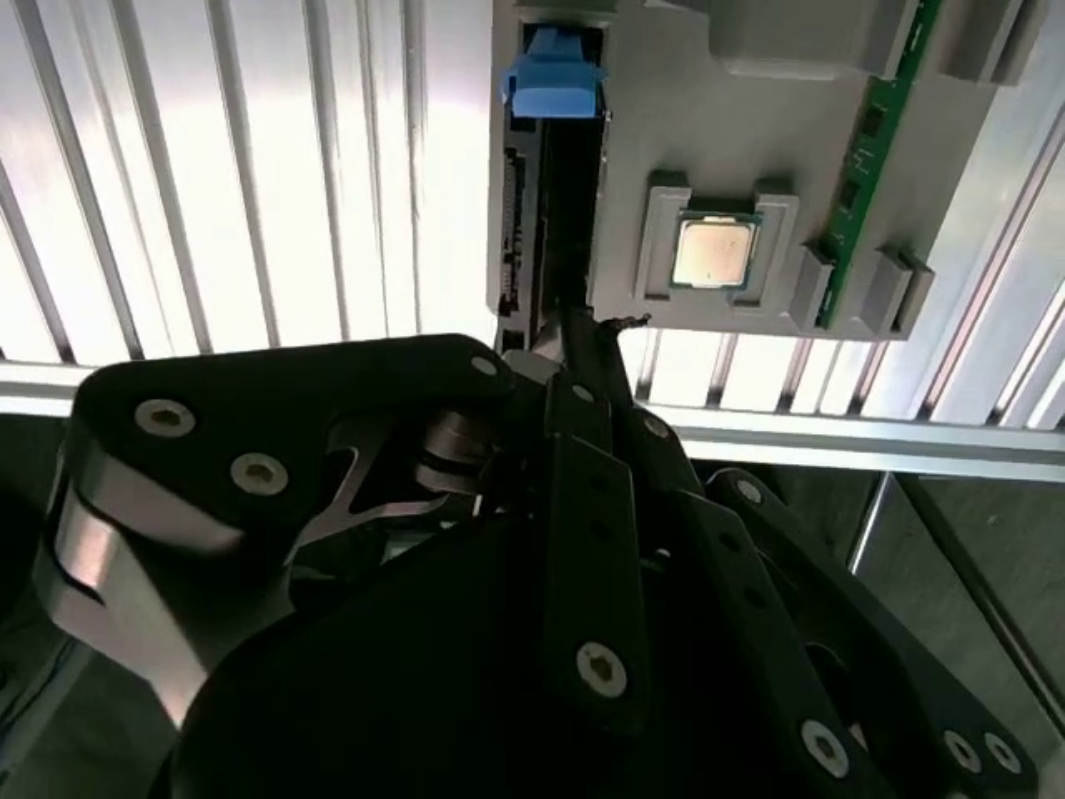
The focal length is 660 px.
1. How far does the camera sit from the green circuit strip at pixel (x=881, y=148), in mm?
257 mm
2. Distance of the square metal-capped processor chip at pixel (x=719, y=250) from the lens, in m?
0.294 m
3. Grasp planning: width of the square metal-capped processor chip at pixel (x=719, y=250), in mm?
32 mm
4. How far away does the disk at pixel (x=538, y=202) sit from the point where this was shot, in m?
0.150 m
